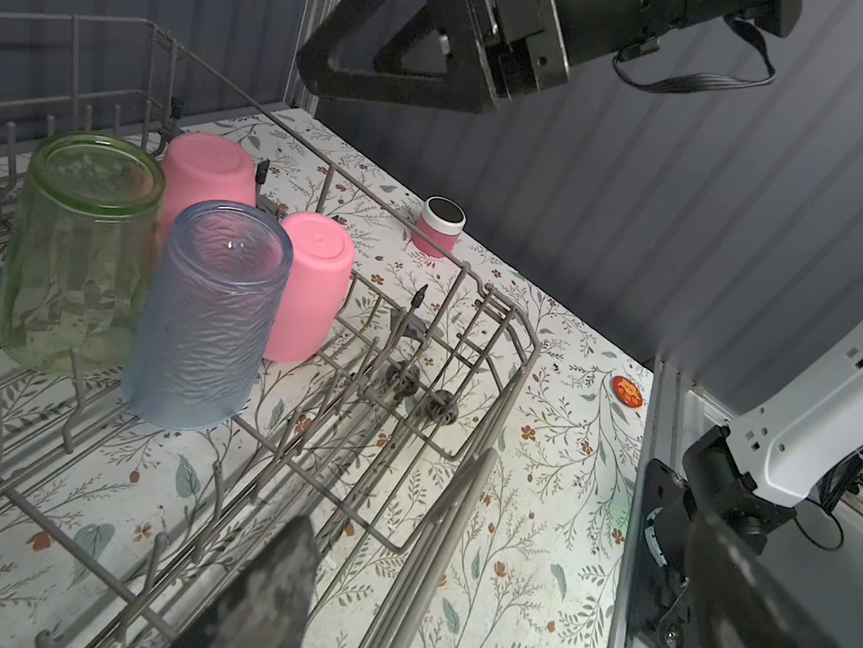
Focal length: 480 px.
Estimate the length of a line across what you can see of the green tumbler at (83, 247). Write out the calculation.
Real span ≈ 15.5 cm
Endpoints: (59, 372), (105, 135)
Span in the image = √((105 - 59)² + (372 - 135)²) = 241 px
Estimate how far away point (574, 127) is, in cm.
68.7
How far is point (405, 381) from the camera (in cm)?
48.1
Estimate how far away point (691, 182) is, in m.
0.654
